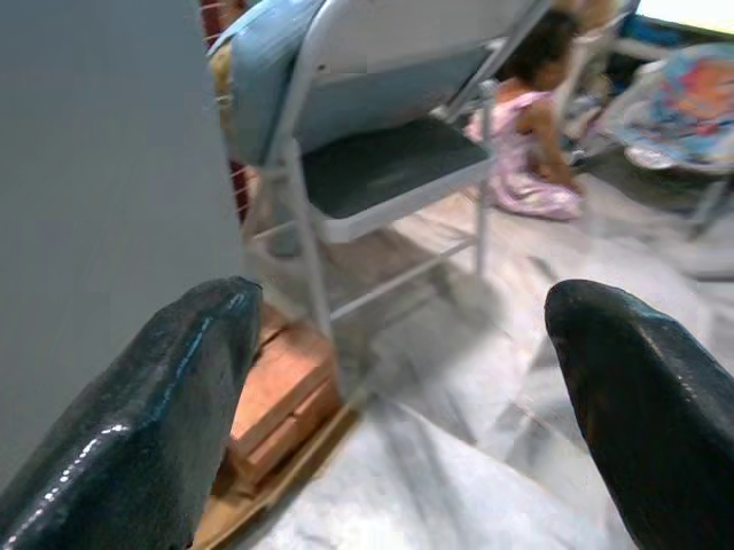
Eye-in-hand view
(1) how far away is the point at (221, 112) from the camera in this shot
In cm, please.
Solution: 53.7 cm
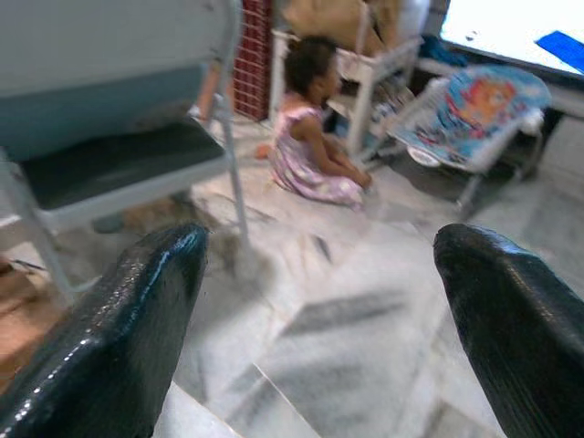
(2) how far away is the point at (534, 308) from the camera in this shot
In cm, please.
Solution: 6.3 cm
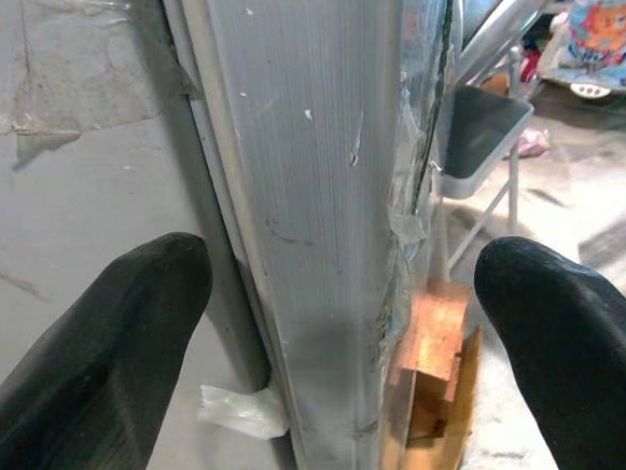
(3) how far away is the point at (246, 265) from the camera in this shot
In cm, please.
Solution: 11.3 cm
